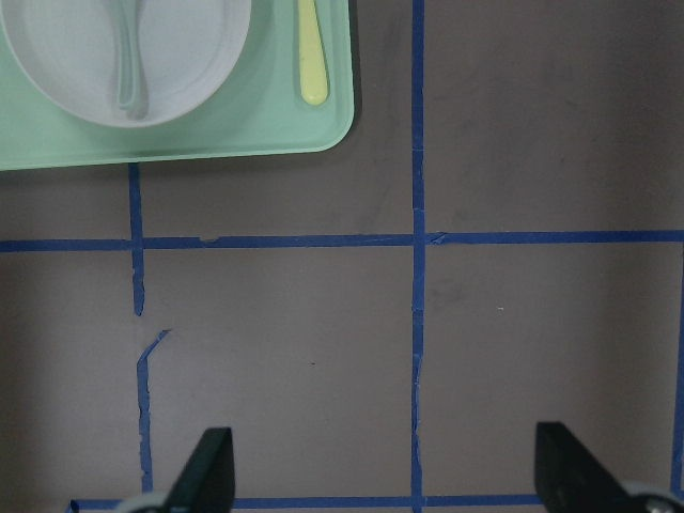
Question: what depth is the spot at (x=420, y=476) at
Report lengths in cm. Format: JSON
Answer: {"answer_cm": 45.3}

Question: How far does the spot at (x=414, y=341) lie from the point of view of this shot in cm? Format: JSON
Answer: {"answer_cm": 43.9}

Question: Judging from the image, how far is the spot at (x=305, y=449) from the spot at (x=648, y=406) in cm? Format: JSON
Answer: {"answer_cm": 31.3}

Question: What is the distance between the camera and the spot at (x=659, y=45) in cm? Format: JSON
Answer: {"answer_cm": 41.3}

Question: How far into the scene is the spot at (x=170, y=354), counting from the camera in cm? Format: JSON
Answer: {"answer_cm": 44.0}

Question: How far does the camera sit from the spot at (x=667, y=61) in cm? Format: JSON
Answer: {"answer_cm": 41.4}

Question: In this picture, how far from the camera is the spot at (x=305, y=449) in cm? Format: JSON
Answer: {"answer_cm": 45.0}

